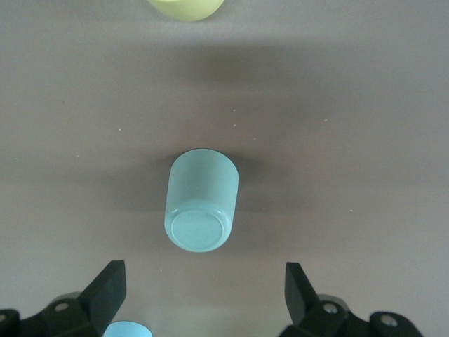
| claw alignment to the light blue cup at column 203, row 182 (centimeters) | left 0.8, up 4.0 |
| tool tip to the light blue cup at column 203, row 182 along axis (centimeters) | 8.0 |
